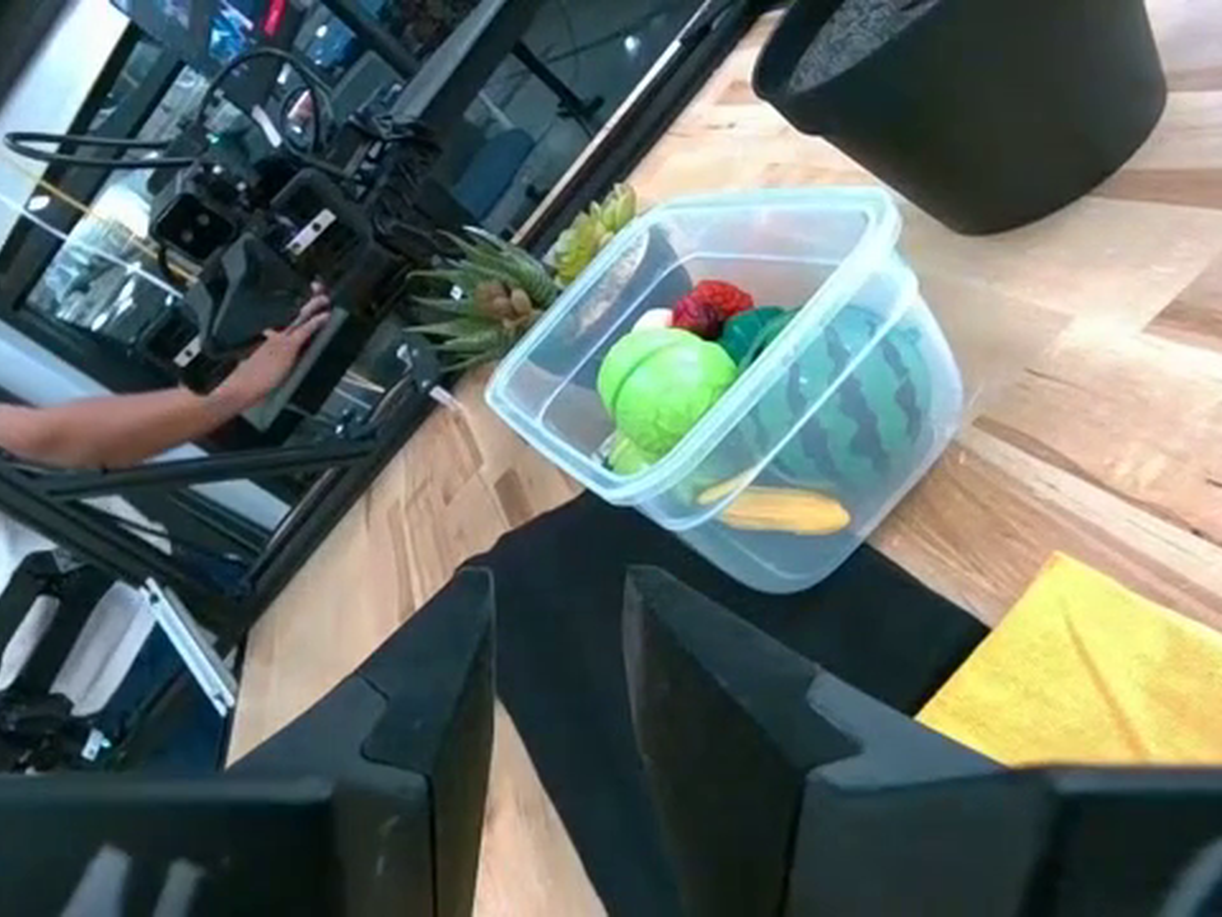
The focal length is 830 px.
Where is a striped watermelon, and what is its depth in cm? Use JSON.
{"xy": [849, 454], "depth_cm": 25.0}
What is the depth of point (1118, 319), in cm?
25.2
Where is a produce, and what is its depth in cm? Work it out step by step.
Pixel: (668, 370)
Edge pixels: (617, 425), (697, 339)
Size in pixels = √((697 − 617)² + (425 − 339)²) = 117 px
Real size ≈ 4.2 cm
Depth = focal length × real size / size in pixels = 830 × 4.2 / 117 = 29.8 cm
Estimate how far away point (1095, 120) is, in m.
0.276
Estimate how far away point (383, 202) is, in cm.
66.5
